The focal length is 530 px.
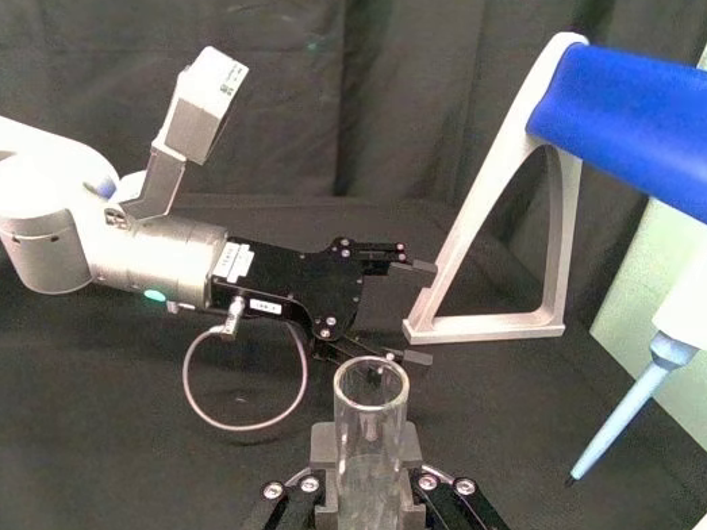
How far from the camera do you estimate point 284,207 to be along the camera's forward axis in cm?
75.8

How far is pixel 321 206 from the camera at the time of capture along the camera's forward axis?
0.776m

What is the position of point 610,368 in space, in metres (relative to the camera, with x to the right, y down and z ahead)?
(0.243, 0.098, 0.516)

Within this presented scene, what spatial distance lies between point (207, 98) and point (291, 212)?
0.507 metres

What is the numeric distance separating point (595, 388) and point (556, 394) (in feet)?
0.133

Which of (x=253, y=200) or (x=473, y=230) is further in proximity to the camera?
(x=253, y=200)

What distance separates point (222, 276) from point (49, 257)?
11.5 cm

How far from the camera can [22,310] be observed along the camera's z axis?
47.1 centimetres

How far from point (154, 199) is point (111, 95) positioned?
48.1 cm

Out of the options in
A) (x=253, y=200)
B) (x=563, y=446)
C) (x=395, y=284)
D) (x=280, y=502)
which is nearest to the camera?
(x=280, y=502)

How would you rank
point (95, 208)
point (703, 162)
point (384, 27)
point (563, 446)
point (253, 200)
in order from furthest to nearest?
point (253, 200) → point (384, 27) → point (563, 446) → point (95, 208) → point (703, 162)

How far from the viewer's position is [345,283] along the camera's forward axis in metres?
0.361

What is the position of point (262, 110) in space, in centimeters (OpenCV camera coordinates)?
(-12.7, -21.6, 73.6)

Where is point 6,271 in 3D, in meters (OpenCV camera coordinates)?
(-0.355, 0.006, 0.520)

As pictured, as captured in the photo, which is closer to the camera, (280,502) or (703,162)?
(280,502)

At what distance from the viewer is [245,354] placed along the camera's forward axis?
1.505ft

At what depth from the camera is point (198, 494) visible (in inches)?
13.23

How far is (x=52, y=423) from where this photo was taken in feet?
1.205

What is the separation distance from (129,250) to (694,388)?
818 mm

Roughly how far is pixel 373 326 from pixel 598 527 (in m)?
0.246

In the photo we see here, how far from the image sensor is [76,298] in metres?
0.498

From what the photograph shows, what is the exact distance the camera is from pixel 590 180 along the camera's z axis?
0.840 meters

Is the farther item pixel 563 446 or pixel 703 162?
pixel 563 446
